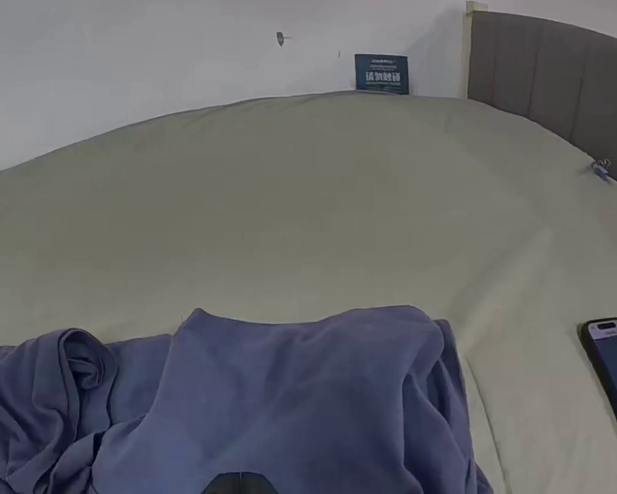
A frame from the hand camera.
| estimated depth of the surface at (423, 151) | 521 mm |
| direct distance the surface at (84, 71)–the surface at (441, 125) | 997 mm |
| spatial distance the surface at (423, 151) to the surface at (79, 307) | 517 mm |
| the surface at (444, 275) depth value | 289 mm |
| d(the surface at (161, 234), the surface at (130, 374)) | 207 mm |
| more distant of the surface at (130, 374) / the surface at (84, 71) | the surface at (84, 71) |
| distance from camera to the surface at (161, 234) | 350 mm |
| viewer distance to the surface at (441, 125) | 652 mm |
